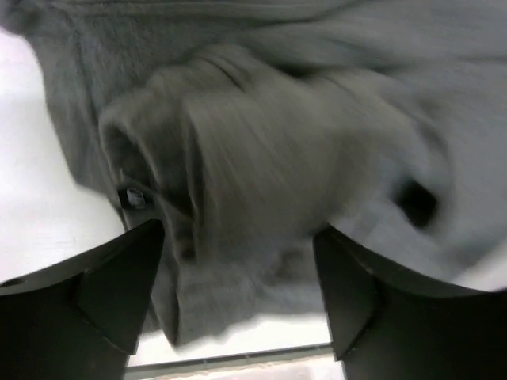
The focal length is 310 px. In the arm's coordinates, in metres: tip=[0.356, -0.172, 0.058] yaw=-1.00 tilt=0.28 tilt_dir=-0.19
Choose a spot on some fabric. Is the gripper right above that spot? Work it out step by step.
Fabric: pixel (268, 120)
Spot straight below the gripper: (234, 221)
Offset right in the picture: about 0.018 m
Offset up in the picture: about 0.046 m
Picture right, in the arm's axes = (cos(yaw), sin(yaw)) = (cos(-1.00), sin(-1.00)) = (0.540, -0.841)
Picture up, in the arm's axes = (-sin(yaw), cos(yaw)) = (0.841, 0.540)
Move = offset right * picture right + offset up * picture up = 0.018 * (0.540, -0.841) + 0.046 * (0.841, 0.540) = (0.048, 0.010) m
New position = tip + move = (0.356, -0.172) + (0.048, 0.010) = (0.404, -0.162) m
Distance to move = sqrt(0.048^2 + 0.010^2) = 0.049 m
Lined up (within 0.02 m)? 0.049 >= 0.02, so no
